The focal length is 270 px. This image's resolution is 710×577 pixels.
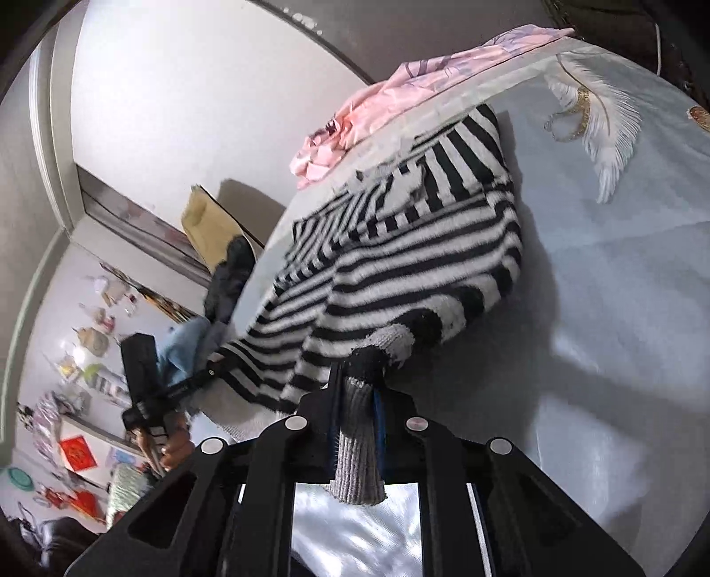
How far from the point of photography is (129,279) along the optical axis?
7.048ft

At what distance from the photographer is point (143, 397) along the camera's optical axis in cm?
24.4

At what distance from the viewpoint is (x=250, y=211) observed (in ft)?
4.676

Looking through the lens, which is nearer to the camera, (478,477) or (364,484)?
(478,477)

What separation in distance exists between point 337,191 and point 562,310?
0.534 m

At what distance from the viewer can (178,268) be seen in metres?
2.524

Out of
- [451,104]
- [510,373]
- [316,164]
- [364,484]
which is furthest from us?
[316,164]

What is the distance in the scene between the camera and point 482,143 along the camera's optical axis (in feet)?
0.735

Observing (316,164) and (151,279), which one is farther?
(151,279)

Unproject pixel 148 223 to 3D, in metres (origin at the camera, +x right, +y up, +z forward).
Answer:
(-2.155, 0.824, 2.145)

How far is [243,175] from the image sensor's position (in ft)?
3.914

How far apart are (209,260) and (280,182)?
666 mm

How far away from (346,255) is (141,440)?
1.169ft

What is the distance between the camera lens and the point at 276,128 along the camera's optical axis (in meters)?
0.942

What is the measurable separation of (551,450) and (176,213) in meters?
2.070

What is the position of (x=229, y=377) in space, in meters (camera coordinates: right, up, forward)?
(-0.165, -0.097, 0.317)

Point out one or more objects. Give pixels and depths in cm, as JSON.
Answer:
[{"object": "sweater", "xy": [400, 266], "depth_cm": 25.1}]

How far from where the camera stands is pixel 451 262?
0.687ft
